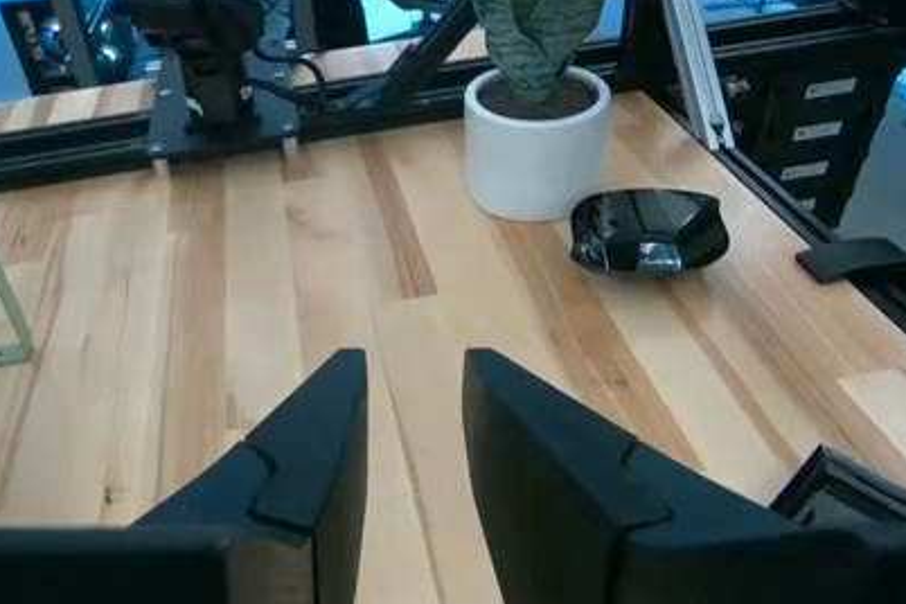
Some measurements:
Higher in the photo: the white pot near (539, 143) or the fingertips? the white pot near (539, 143)
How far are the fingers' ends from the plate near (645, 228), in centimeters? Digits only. 35.9
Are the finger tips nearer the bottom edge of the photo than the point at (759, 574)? no
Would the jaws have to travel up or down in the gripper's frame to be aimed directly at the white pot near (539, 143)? down
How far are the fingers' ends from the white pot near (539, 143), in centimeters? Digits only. 37.7
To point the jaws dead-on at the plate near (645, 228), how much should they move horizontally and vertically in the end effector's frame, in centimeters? right: 16.1, down: 7.3
